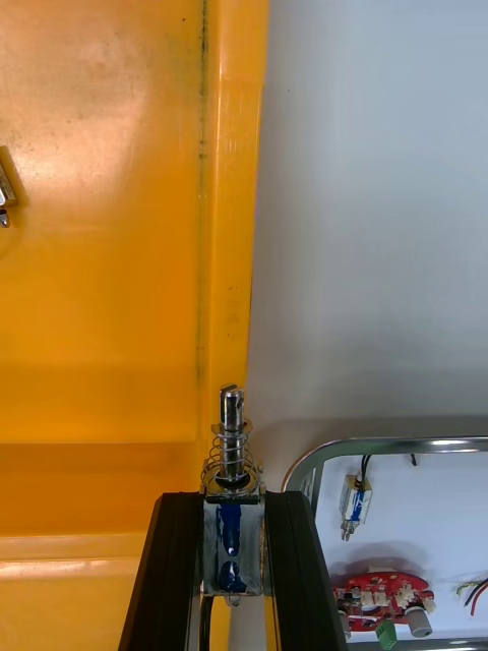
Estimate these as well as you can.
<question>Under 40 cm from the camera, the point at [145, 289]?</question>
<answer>yes</answer>
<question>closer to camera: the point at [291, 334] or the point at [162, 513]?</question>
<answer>point at [162, 513]</answer>
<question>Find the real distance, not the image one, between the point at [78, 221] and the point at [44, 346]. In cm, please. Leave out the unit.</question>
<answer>7.6</answer>
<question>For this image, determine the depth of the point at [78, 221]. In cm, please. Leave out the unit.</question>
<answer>20.8</answer>
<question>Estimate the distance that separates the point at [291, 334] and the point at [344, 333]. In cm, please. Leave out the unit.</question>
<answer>3.3</answer>
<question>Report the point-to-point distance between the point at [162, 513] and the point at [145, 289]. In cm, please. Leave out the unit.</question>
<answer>14.8</answer>
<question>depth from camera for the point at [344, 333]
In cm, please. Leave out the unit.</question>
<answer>24.2</answer>
